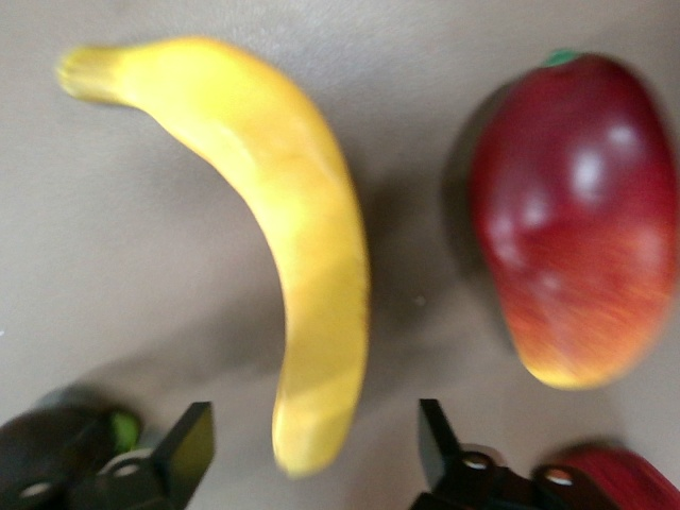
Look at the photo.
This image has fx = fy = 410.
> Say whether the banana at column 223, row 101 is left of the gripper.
Yes.
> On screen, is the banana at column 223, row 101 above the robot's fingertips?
Yes.
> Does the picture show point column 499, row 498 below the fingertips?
Yes.
